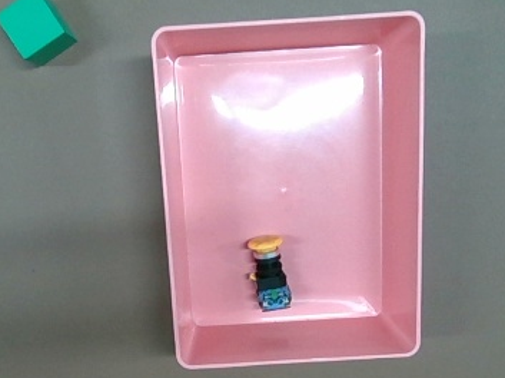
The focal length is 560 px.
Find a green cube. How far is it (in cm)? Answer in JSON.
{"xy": [32, 20], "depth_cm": 53.1}
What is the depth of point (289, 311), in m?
0.641
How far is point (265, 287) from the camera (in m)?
0.601
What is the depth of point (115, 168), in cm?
60.7
